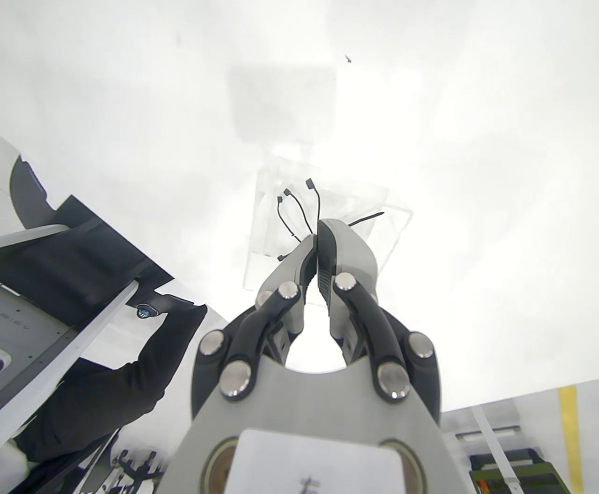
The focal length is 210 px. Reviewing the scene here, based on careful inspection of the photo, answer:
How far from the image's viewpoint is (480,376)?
263mm

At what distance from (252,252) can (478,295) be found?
22.1 cm

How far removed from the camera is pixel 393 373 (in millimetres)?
57

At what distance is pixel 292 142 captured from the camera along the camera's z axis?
0.147 metres

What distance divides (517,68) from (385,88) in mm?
75

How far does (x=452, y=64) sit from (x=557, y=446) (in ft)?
10.449

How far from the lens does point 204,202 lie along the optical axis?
172 millimetres

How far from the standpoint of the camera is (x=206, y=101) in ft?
0.453

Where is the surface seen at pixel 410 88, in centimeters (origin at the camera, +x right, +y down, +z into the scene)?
(5.8, -8.8, 12.9)

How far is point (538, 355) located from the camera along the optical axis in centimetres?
23.8

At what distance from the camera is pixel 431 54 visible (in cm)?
12.1

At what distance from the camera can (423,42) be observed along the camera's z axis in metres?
0.119

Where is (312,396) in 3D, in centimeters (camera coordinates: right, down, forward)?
(-0.1, 4.4, 5.5)

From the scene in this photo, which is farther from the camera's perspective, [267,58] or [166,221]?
[166,221]

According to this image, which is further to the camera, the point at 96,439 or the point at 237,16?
the point at 96,439

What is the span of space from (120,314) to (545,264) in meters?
1.777

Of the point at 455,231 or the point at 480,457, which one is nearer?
the point at 455,231

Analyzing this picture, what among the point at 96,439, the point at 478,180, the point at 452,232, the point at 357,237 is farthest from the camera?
the point at 96,439

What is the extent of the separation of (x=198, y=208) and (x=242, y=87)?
0.322ft

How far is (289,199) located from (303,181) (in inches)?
0.73

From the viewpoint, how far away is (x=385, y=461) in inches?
1.70

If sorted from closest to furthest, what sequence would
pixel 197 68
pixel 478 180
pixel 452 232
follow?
pixel 197 68 < pixel 478 180 < pixel 452 232

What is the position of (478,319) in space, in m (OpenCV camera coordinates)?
(0.167, 0.092, 0.217)
